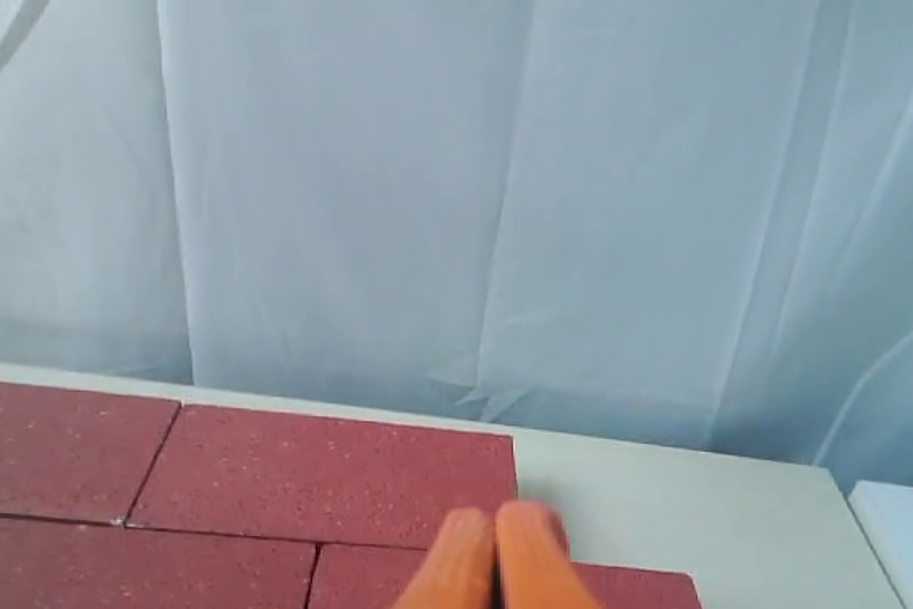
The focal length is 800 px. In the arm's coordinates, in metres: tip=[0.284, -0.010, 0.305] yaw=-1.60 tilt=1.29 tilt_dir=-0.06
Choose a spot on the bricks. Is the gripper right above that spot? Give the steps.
Bricks: at (329, 470)
Going straight down, the gripper lands: below the image
Offset right in the image: about -0.071 m
Offset up in the image: about 0.308 m
Image right, in the arm's axes = (cos(yaw), sin(yaw)) = (cos(-1.60), sin(-1.60)) = (-0.029, -1.000)
Image up, in the arm's axes = (-sin(yaw), cos(yaw)) = (1.000, -0.029)
Move = offset right * image right + offset up * image up = -0.071 * (-0.029, -1.000) + 0.308 * (1.000, -0.029) = (0.310, 0.062) m
Target = tip + move = (0.284, -0.010) + (0.310, 0.062) = (0.594, 0.052) m
Distance to move = sqrt(0.310^2 + 0.062^2) = 0.316 m
Lined up (within 0.02 m)? 0.316 >= 0.02, so no
